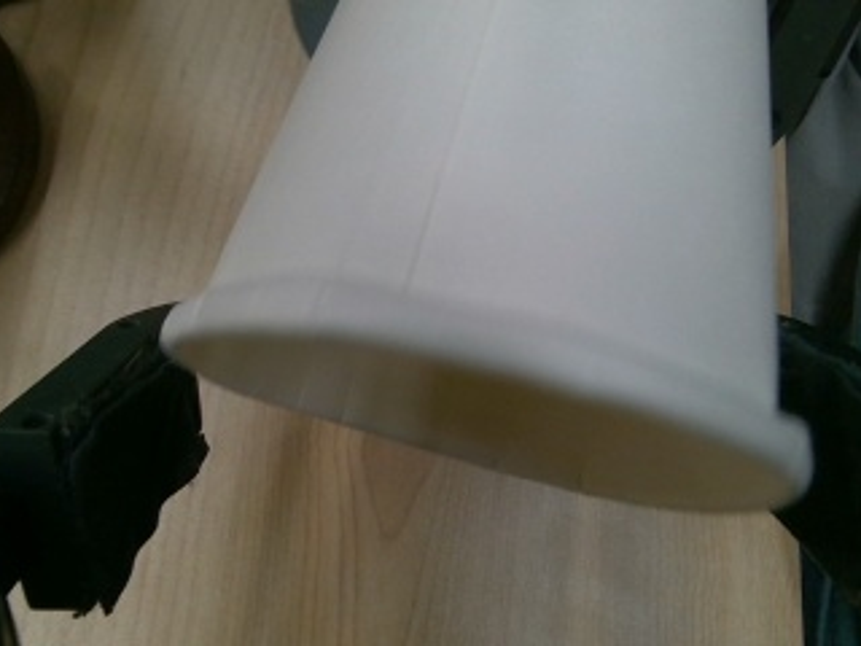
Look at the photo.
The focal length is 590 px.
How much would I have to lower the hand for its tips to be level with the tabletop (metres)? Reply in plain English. The tool tip's height over the tabletop is 0.057 meters.
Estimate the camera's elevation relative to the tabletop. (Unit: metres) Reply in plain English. The camera is 0.166 meters above the tabletop.
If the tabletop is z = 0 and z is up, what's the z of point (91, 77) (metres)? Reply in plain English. Relative to the tabletop, the height of point (91, 77) is 0.000 meters.
